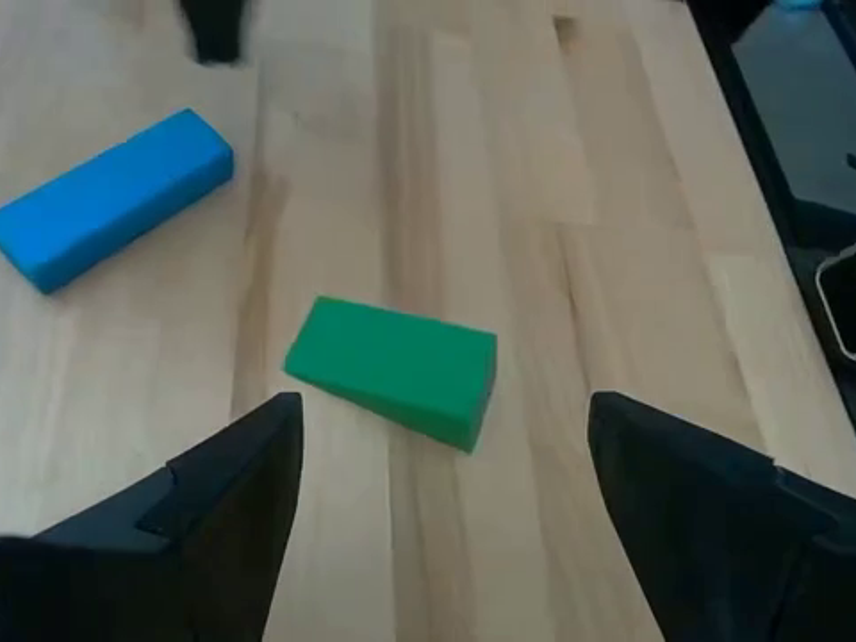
If the shorter blue block at 111,198 were packed so it is in the same image column as the green block at 405,364, would that mean pushing it right? Answer: yes
Splitting the image with a vertical line between the shorter blue block at 111,198 and the green block at 405,364, is the green block at 405,364 in the left or right part? Answer: right
